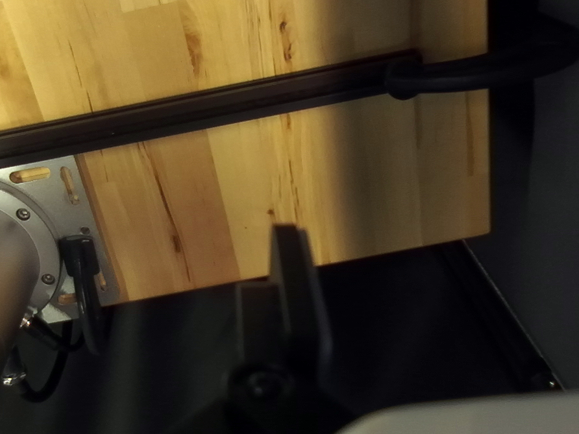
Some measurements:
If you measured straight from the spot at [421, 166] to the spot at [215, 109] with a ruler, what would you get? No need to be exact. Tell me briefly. About 0.15 m apart.
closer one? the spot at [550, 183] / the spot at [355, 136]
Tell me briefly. Closer: the spot at [355, 136]
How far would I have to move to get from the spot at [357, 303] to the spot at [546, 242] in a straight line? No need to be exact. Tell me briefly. Somewhere around 0.19 m.
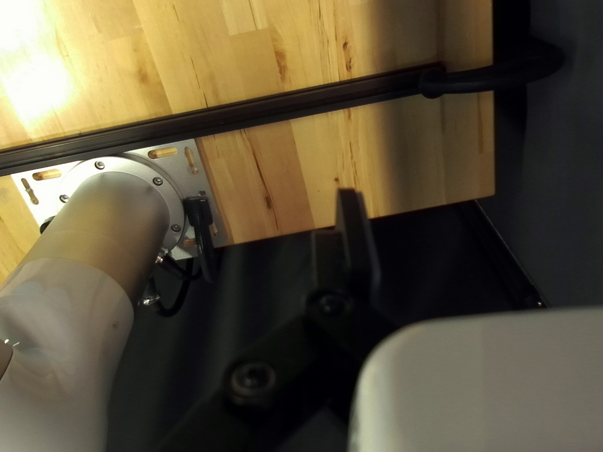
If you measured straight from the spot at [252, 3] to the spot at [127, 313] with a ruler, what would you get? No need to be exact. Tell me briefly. About 0.27 m apart.
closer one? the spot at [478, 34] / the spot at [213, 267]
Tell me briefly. Closer: the spot at [478, 34]
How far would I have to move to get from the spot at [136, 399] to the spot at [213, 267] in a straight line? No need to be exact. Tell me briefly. Somewhere around 0.19 m.
